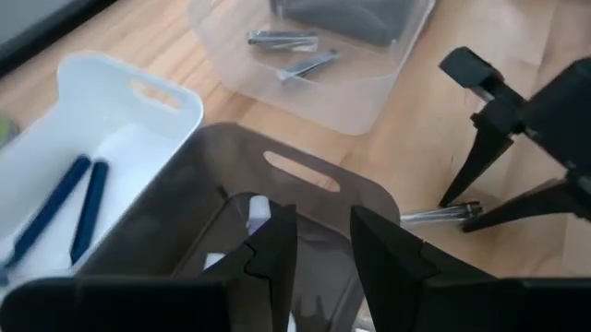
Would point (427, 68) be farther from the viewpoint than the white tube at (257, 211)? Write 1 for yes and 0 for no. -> 1
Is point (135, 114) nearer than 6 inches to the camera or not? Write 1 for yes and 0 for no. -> 0
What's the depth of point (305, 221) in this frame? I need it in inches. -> 9.8 inches
